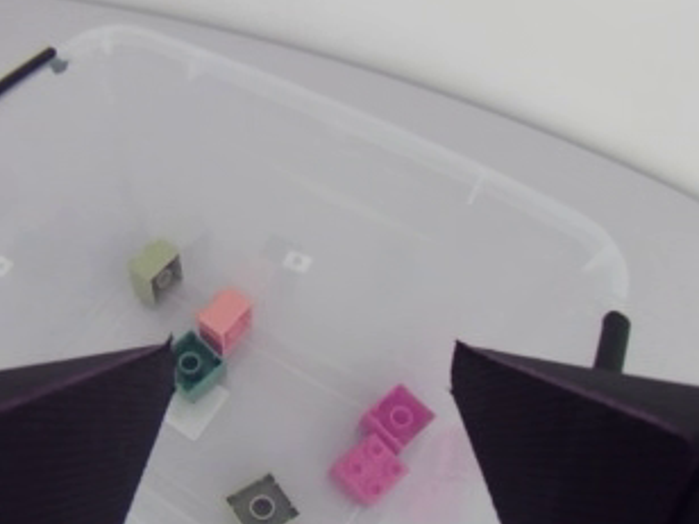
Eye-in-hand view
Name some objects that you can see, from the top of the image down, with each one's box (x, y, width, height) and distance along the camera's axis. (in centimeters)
olive green toy brick: [129, 240, 53, 66], 32.2 cm
dark teal toy brick: [172, 331, 53, 71], 29.0 cm

